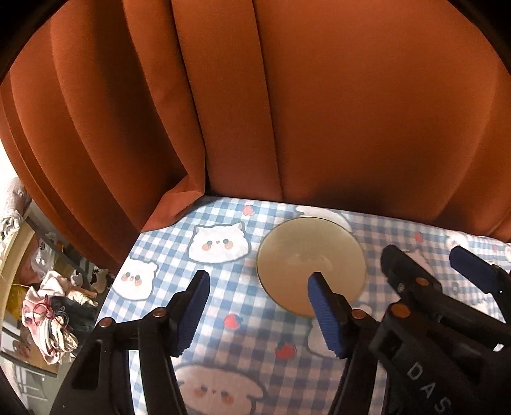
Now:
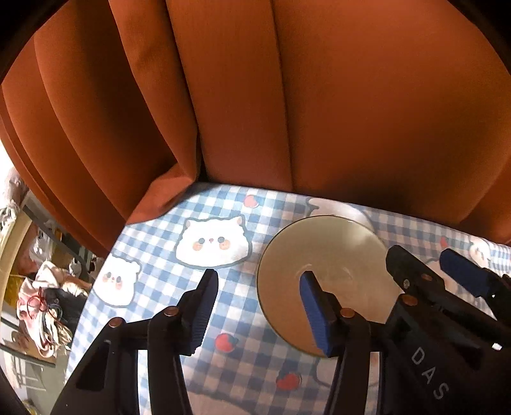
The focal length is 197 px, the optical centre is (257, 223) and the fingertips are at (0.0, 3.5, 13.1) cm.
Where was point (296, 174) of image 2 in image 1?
[285, 186]
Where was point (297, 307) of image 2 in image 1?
[291, 286]
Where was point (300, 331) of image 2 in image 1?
[294, 303]
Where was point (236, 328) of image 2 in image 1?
[240, 309]
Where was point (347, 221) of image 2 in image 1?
[328, 222]
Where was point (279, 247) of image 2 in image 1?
[272, 242]
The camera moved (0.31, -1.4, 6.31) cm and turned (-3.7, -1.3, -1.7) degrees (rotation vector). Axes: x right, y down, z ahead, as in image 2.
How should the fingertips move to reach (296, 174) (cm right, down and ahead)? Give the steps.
In image 1: (285, 186)
Lens distortion: small
With the camera's turn undone = (285, 186) rotated by (3.7, 1.3, 1.7) degrees = (291, 173)
Shift in x = 291 − 296 = -5 px, too small to triangulate
Estimated depth ≈ 26.3 cm
Right of the camera ≈ 5.4 cm
Down from the camera ≈ -6.8 cm
From the fingertips = (right, down, depth) − fingertips = (5.4, -6.8, 26.3) − (0.0, 3.5, 13.1) = (5.4, -10.3, 13.2) cm
Between the fingers? no
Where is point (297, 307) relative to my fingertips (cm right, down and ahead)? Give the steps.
In image 1: (291, 286)
Lens distortion: too large to triangulate
Estimated depth ≈ 15.8 cm
Right of the camera ≈ 3.5 cm
Down from the camera ≈ 7.3 cm
From the fingertips = (right, down, depth) − fingertips = (3.5, 7.3, 15.8) − (0.0, 3.5, 13.1) = (3.5, 3.8, 2.7) cm
Between the fingers? no
